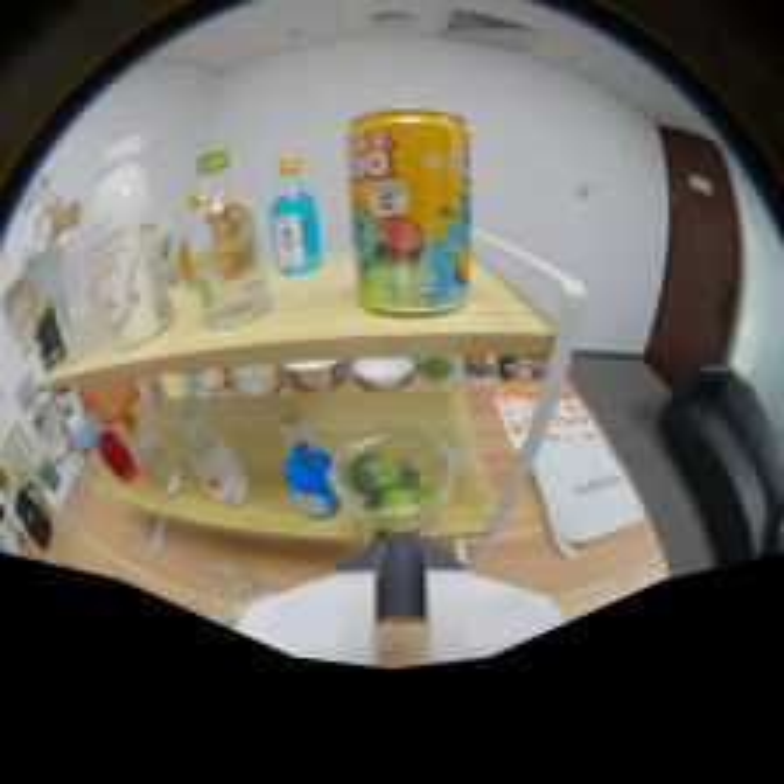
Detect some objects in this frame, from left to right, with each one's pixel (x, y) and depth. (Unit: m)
1. clear glass bottle: [155, 463]; 0.219 m
2. clear glass bottle: [215, 463]; 0.209 m
3. clear glass bottle: [225, 264]; 0.120 m
4. clear drinking glass: [225, 593]; 0.228 m
5. clear glass bottle: [295, 215]; 0.189 m
6. clear glass bottle: [306, 467]; 0.205 m
7. yellow beverage can: [411, 211]; 0.102 m
8. green lime: [439, 369]; 0.630 m

